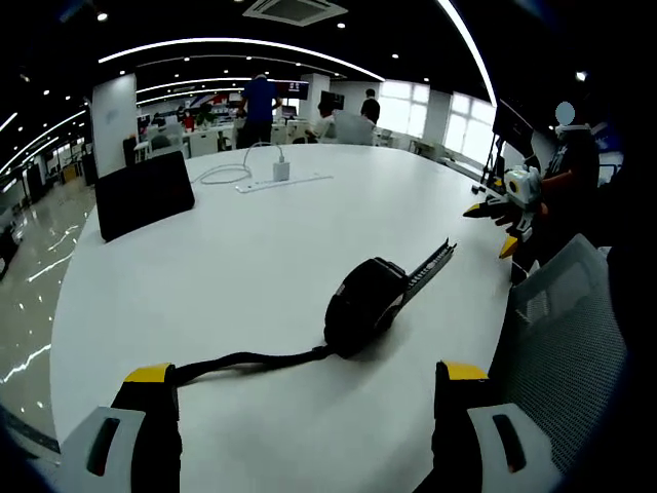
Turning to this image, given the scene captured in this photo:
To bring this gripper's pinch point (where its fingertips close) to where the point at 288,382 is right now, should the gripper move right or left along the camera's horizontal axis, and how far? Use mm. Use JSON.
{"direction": "left", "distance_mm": 28}

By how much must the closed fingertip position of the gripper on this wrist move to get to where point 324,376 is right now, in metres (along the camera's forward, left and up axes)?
(0.067, -0.005, -0.048)

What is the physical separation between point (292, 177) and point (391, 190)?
306 mm

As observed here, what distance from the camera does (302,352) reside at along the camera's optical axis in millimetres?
201

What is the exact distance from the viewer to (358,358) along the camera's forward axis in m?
0.200

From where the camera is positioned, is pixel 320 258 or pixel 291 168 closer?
pixel 320 258

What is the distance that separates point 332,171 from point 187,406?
0.750 m

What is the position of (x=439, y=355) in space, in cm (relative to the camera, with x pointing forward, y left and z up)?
(20.3, -14.1, -10.7)

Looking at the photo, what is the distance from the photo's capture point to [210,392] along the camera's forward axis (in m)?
0.154

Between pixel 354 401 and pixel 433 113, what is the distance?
5.962m

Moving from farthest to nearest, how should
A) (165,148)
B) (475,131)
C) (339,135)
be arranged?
(475,131) → (165,148) → (339,135)

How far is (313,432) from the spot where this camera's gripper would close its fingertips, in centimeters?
8.7

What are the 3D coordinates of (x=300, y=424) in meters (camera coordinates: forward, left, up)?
(0.145, 0.013, -0.136)

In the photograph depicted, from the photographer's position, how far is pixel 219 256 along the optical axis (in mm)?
300

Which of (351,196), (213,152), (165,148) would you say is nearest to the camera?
(351,196)

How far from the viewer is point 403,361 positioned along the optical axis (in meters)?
0.199

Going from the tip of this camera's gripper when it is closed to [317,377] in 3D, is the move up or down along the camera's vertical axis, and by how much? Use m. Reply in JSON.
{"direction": "down", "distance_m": 0.049}

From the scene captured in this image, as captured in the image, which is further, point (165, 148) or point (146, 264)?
point (165, 148)

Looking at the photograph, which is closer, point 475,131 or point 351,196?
point 351,196

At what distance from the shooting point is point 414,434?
135 millimetres

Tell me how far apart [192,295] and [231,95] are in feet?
22.840

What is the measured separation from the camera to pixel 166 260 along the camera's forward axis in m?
0.280

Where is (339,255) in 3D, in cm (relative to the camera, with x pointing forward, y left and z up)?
(33.0, -3.5, 0.9)

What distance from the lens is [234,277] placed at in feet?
0.888

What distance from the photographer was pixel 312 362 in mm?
195

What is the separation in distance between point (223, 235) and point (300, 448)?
32.2 cm
